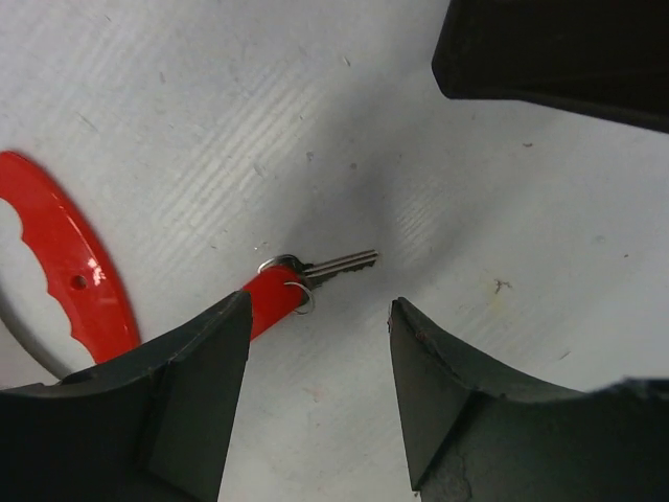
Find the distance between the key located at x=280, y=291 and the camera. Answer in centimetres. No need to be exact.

18

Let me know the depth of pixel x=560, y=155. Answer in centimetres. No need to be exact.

17

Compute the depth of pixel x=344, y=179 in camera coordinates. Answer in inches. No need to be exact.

7

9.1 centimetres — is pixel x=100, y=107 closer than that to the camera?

no

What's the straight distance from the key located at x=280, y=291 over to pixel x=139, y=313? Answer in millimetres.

69

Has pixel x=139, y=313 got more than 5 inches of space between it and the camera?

yes

